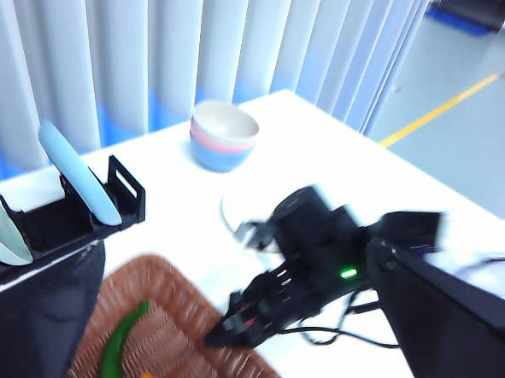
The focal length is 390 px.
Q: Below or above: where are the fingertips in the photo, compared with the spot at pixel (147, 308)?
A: above
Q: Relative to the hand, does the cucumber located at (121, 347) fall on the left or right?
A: left
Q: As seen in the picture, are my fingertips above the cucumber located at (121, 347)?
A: yes
